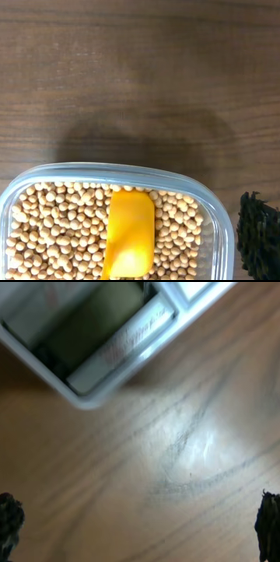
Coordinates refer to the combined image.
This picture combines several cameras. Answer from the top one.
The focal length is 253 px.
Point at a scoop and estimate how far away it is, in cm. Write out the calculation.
Location: (129, 232)
Edges: (108, 233), (154, 239)
Apparent span = sqrt((154 - 108)^2 + (239 - 233)^2) = 46 px
Actual span ≈ 3.2 cm
Distance = focal length * actual span / apparent span = 253 * 3.2 / 46 = 17.6 cm
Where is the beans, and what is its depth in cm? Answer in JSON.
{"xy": [59, 229], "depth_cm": 17.7}
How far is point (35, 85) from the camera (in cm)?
23.5
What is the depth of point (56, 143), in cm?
23.7
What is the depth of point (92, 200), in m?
0.18
